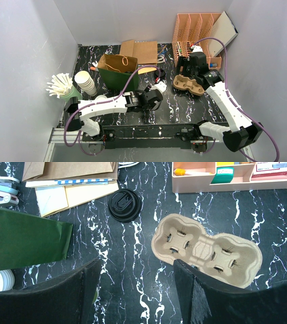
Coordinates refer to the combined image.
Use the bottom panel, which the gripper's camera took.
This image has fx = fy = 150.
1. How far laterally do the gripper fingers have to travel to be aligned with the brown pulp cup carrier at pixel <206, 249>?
Measured left/right from the fingertips, the brown pulp cup carrier at pixel <206, 249> sits 5.4 inches to the right.
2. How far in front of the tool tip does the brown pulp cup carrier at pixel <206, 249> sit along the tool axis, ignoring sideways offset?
The approach depth from the fingertips to the brown pulp cup carrier at pixel <206, 249> is about 3.9 inches.
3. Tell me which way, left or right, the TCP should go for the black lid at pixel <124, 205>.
In this image, the black lid at pixel <124, 205> sits on the gripper's left.
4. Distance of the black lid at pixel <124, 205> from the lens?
Seen from the camera, the black lid at pixel <124, 205> lies at a depth of 14.7 inches.
